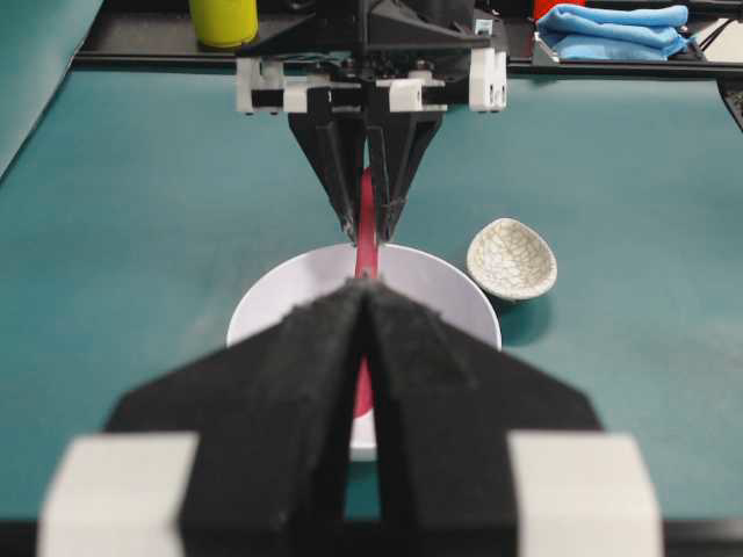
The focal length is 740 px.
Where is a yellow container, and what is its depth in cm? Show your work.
Location: (223, 19)
Opposite edges: (194, 23), (257, 23)
Size in the image = 257 - 194 = 63 px
Physical size ~ 7.0 cm
Distance = focal length * physical size / size in the image = 740 * 7.0 / 63 = 82.2 cm
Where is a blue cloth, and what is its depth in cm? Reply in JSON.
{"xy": [615, 28], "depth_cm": 82.2}
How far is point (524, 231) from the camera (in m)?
0.547
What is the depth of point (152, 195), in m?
0.622
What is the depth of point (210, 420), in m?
0.062
